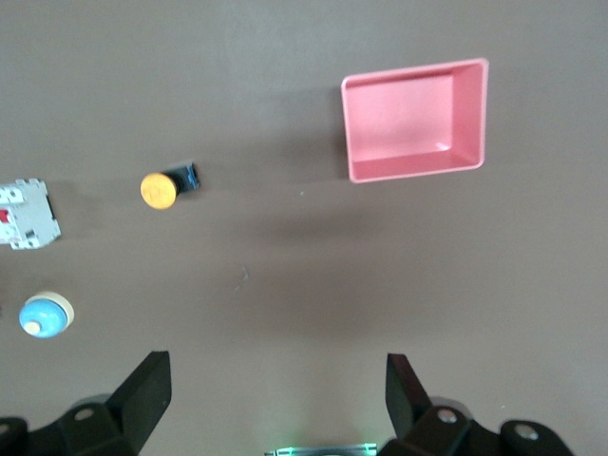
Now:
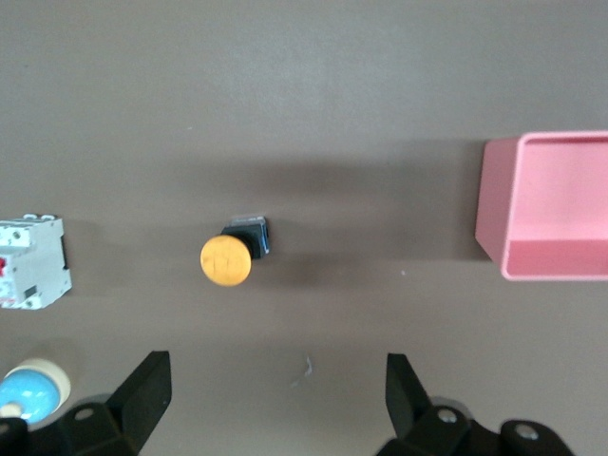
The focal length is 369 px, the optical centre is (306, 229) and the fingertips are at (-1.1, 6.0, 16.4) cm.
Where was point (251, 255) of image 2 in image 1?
[176, 187]
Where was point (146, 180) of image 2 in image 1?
[101, 145]
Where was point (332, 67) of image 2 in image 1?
[221, 44]
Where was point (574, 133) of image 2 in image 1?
[382, 73]
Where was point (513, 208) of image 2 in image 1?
[348, 136]
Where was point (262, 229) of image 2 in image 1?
[189, 170]
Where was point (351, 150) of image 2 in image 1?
[246, 104]
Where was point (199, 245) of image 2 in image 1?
[140, 183]
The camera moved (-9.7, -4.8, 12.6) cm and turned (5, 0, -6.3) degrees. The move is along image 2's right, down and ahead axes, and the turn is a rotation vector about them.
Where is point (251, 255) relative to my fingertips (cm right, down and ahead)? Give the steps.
Match in image 1: (176, 187)
Lens distortion: small
Corrected for the turn = (176, 187) rotated by (-5, 0, 6.3) degrees = (181, 205)
Shift in x = 181 - 251 = -70 px
Pixels from centre = 181 - 306 = -125 px
Depth = (focal length * move right - pixels from centre * move ahead) / shift = (369 * (-9.7) - (-125) * 12.6) / (-70) = (-3579.3 - (-1575)) / (-70) = -2004.3 / (-70) = 28.6 cm
Right of the camera = (x - centre x) * depth / focal length = (251 - 306) * 28.6 / 369 = -4.3 cm
Down from the camera = (y - centre y) * depth / focal length = (255 - 229) * 28.6 / 369 = 2.0 cm
Offset = (right, down, depth) - fingertips = (-4.3, 2.0, 28.6) - (-1.1, 6.0, 16.4) = (-3.2, -4.0, 12.2) cm
Between the fingers? no
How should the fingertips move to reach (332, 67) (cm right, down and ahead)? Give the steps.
Match in image 1: (221, 44)
Lens distortion: small
Corrected for the turn = (221, 44) rotated by (-5, 0, 6.3) degrees = (243, 75)
Shift in x = 243 - 332 = -89 px
Pixels from centre = 243 - 306 = -63 px
Depth = (focal length * move right - pixels from centre * move ahead) / shift = (369 * (-9.7) - (-63) * 12.6) / (-89) = (-3579.3 - (-793.8)) / (-89) = -2785.5 / (-89) = 31.3 cm
Right of the camera = (x - centre x) * depth / focal length = (332 - 306) * 31.3 / 369 = 2.2 cm
Down from the camera = (y - centre y) * depth / focal length = (67 - 229) * 31.3 / 369 = -13.7 cm
Offset = (right, down, depth) - fingertips = (2.2, -13.7, 31.3) - (-1.1, 6.0, 16.4) = (3.3, -19.7, 14.9) cm
Between the fingers? no
